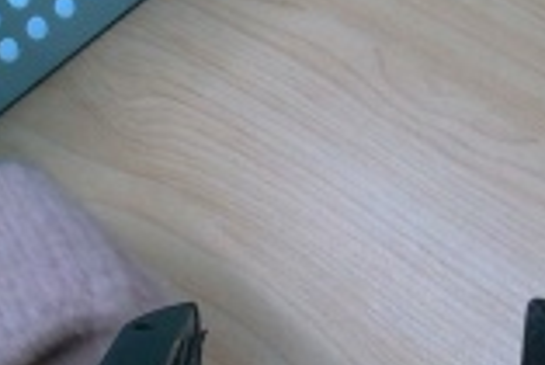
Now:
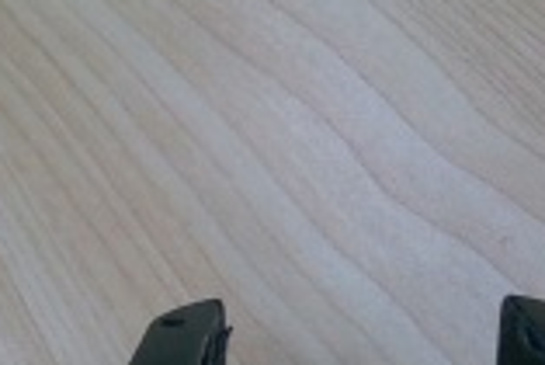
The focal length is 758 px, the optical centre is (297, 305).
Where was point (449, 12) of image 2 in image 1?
[324, 286]
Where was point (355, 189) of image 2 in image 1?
out of view
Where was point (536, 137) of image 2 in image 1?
out of view
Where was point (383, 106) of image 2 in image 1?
out of view
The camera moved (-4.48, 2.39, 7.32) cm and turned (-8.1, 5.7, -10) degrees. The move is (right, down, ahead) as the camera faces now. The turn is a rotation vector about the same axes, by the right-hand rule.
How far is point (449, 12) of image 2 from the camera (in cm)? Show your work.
Same point in image 1: (324, 286)
Lens distortion: small
With the camera's turn undone = (324, 286) rotated by (8.1, -5.7, 10) degrees = (261, 176)
Parallax in x = 261 − 449 = -188 px
Pixels from centre = 261 − 297 = -36 px
Depth = (focal length × move right − pixels from centre × move ahead) / parallax = (758 × (-4.48) − (-36) × 7.32) / (-188) = (-3395.84 − (-263.52)) / (-188) = -3132.32 / (-188) = 16.7 cm
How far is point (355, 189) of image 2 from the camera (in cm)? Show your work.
Same point in image 1: out of view, so can't triangulate
Depth by eye ≈ 14.7 cm
